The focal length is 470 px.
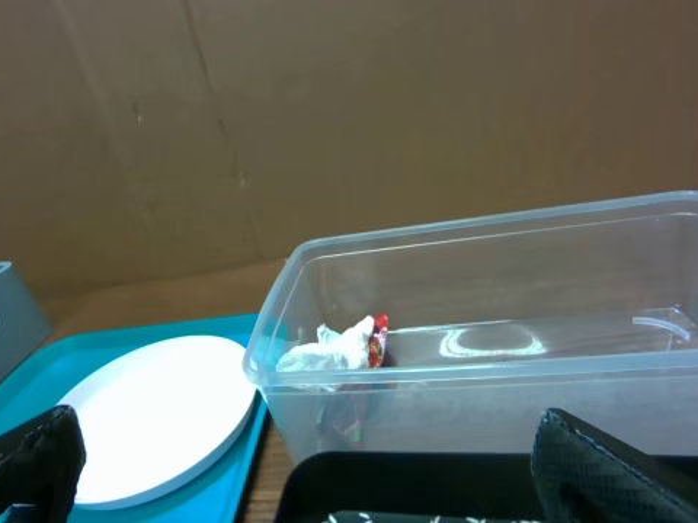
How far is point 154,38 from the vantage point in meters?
0.515

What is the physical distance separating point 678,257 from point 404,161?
0.957 feet

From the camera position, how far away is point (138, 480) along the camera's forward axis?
32.3 cm

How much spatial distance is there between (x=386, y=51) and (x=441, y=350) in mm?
326

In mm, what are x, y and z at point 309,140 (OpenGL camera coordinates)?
(-49, 145, -563)

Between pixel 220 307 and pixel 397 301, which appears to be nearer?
pixel 397 301

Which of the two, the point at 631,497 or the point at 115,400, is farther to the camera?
the point at 115,400

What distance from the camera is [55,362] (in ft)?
1.624

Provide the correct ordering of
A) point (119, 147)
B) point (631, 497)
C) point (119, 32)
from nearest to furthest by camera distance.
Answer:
point (631, 497), point (119, 32), point (119, 147)

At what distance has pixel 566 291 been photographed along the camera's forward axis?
0.400 m

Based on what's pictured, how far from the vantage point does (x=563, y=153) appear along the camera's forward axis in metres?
0.561

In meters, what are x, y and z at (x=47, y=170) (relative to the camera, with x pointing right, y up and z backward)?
(-0.401, 0.121, -0.589)

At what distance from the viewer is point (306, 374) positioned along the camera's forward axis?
256 millimetres

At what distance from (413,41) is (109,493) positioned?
504 mm

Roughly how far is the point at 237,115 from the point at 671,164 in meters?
0.500

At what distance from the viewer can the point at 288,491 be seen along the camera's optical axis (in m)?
0.254

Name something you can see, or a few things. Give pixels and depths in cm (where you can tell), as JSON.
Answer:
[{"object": "plate", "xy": [159, 414], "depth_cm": 38.8}, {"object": "tub", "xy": [500, 362]}, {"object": "wrapper", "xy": [345, 346], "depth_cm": 37.8}]

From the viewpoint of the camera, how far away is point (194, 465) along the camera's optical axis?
0.305 meters
